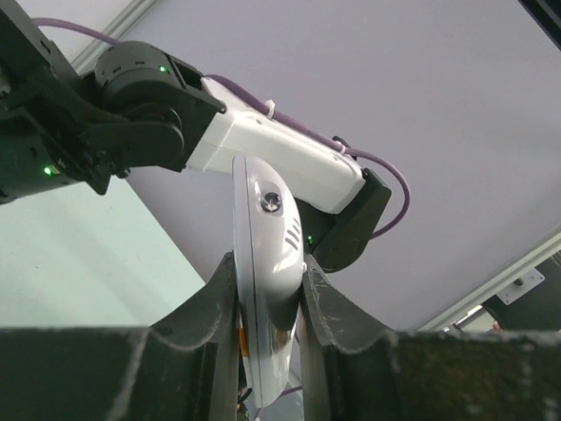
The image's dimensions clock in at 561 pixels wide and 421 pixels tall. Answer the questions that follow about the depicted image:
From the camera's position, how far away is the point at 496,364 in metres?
0.033

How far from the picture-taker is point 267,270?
0.100 metres

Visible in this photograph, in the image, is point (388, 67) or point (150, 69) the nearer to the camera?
point (150, 69)

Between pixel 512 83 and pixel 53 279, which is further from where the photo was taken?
pixel 512 83

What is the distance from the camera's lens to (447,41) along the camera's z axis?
2.612 ft

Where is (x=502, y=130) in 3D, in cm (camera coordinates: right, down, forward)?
(47.5, -17.1, 79.1)

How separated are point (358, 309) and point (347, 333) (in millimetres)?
18

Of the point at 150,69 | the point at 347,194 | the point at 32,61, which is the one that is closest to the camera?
the point at 32,61

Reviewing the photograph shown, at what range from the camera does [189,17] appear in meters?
0.885

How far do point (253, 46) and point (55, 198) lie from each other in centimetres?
54.5

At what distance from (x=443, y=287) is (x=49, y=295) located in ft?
2.500

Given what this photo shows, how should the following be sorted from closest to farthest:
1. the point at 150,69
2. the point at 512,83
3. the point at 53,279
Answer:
1. the point at 150,69
2. the point at 53,279
3. the point at 512,83

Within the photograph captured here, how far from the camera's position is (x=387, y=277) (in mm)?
857

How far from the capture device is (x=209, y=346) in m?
0.066

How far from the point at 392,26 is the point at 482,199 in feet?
1.405

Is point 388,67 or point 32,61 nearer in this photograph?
point 32,61

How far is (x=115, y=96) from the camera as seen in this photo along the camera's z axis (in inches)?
8.41

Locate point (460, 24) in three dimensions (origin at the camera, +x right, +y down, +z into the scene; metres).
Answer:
(0.386, -0.399, 0.789)

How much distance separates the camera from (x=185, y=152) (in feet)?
0.838

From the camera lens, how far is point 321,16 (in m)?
0.837

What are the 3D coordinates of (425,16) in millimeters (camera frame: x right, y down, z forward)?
(314, -421, 800)

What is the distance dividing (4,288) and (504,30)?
983mm

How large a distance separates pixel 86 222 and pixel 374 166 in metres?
0.593
